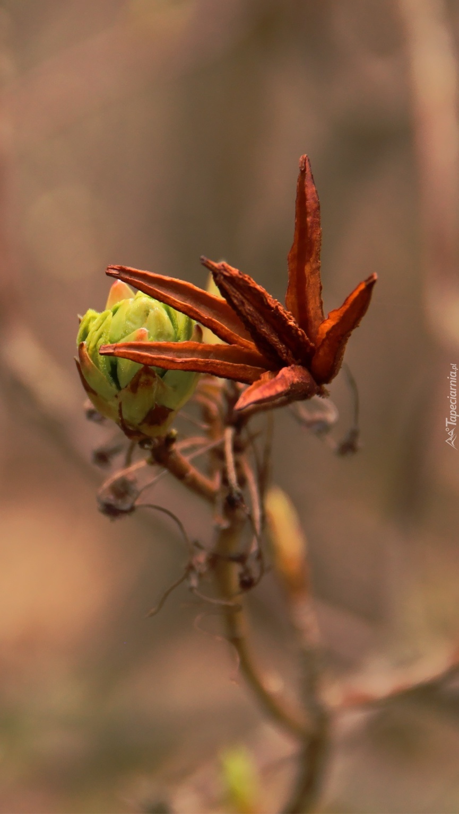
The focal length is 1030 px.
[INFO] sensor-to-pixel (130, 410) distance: 9.1 cm
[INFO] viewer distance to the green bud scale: 9.0 cm
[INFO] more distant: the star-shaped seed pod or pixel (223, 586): pixel (223, 586)
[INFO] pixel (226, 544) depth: 11.2 cm
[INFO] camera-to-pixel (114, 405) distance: 9.2 cm
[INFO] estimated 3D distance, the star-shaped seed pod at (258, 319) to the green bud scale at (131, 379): 1.2 cm
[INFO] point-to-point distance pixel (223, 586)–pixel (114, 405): 3.3 cm
